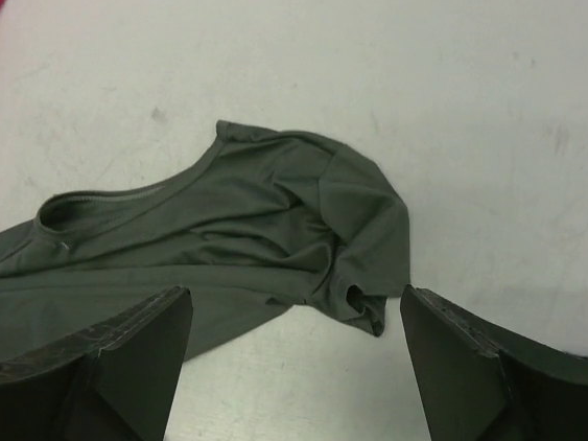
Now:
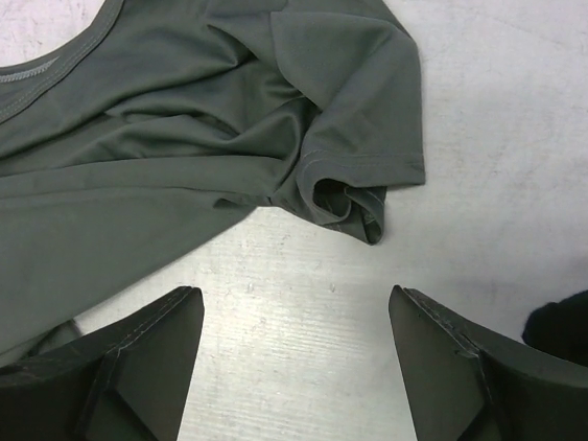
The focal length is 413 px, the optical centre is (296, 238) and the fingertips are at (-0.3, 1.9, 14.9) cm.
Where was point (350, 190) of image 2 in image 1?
[363, 297]
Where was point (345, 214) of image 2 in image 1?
[362, 312]
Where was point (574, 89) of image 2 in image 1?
[506, 241]
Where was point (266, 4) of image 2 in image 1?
[310, 172]
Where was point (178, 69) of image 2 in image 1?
[247, 207]
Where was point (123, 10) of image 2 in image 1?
[212, 165]
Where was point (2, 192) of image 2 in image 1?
[101, 281]
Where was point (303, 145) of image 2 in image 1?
[335, 265]
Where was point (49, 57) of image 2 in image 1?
[149, 188]
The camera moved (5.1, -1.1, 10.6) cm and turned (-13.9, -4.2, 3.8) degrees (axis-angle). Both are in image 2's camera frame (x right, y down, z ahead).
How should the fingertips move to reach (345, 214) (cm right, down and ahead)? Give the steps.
Match in image 1: (362, 312)
Lens distortion: small
With the camera's turn undone = (362, 312) rotated by (13.9, 4.2, -3.8) degrees = (394, 206)
Parallax in x = 394 - 345 = 49 px
Pixels from centre = 394 - 296 = 98 px
Depth = (focal length * move right - pixels from centre * move ahead) / parallax = (413 * 5.1 - 98 * 10.6) / 49 = (2106.3 - 1038.8) / 49 = 1067.5 / 49 = 21.8 cm
Right of the camera = (x - centre x) * depth / focal length = (345 - 296) * 21.8 / 413 = 2.6 cm
Down from the camera = (y - centre y) * depth / focal length = (214 - 238) * 21.8 / 413 = -1.3 cm
Offset = (right, down, depth) - fingertips = (2.6, -1.3, 21.8) - (-0.3, 1.9, 14.9) = (2.9, -3.2, 6.9) cm
Between the fingers? no
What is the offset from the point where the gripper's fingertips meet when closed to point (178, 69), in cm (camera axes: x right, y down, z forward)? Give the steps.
Match in image 1: (247, 207)
Lens distortion: small
With the camera's turn undone = (247, 207) rotated by (13.9, 4.2, -3.8) degrees = (271, 105)
Parallax in x = 271 - 178 = 93 px
Pixels from centre = 271 - 296 = -25 px
Depth = (focal length * move right - pixels from centre * move ahead) / parallax = (413 * 5.1 - (-25) * 10.6) / 93 = (2106.3 - (-265)) / 93 = 2371.3 / 93 = 25.5 cm
Right of the camera: about -7.4 cm
Down from the camera: about -10.6 cm
Offset = (right, down, depth) - fingertips = (-7.4, -10.6, 25.5) - (-0.3, 1.9, 14.9) = (-7.1, -12.5, 10.6) cm
Between the fingers? no
